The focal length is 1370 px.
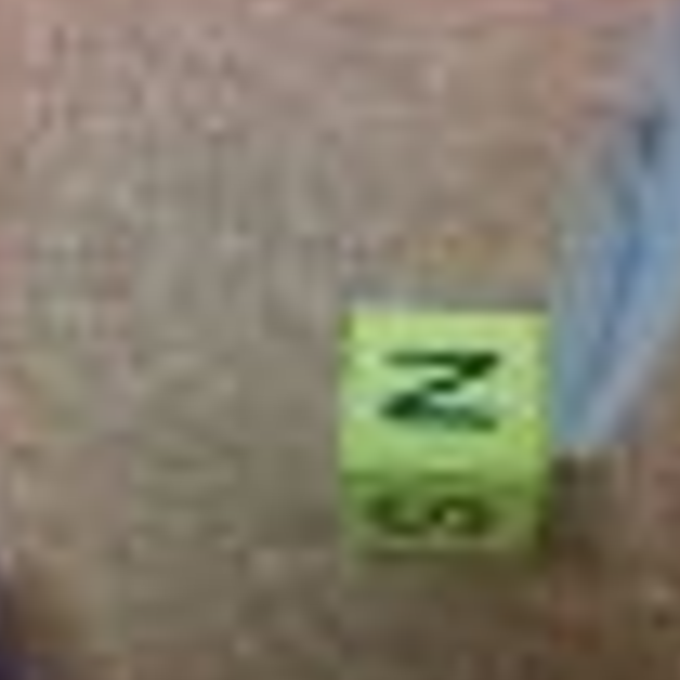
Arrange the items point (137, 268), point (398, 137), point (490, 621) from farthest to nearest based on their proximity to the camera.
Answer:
point (398, 137), point (137, 268), point (490, 621)

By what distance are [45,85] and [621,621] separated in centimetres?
18.7

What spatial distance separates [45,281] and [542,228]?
111 mm

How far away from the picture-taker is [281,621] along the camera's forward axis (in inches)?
10.06

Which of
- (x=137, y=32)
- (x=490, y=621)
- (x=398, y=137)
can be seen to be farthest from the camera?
(x=137, y=32)

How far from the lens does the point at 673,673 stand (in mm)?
250

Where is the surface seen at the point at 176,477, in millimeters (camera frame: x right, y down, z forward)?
(-33, 28, 273)

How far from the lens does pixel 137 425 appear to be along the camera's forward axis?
0.281 m

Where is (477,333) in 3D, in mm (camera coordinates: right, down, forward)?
(25, -1, 251)

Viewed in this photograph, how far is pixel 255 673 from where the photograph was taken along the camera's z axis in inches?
9.83

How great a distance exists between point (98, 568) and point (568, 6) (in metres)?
0.186

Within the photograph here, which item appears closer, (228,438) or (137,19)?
(228,438)

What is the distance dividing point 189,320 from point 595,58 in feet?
0.399

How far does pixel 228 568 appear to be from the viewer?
0.262 metres

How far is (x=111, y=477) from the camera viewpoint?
273 millimetres

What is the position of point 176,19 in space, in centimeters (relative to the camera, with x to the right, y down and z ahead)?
(-4.1, -8.1, 34.9)

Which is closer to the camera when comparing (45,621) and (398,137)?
(45,621)

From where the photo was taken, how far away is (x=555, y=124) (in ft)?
1.072

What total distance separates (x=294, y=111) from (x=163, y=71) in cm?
3.5

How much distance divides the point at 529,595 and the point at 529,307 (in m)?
0.067

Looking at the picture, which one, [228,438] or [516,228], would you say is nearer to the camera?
[228,438]

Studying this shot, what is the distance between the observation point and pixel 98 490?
272 mm

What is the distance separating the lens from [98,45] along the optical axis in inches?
13.52
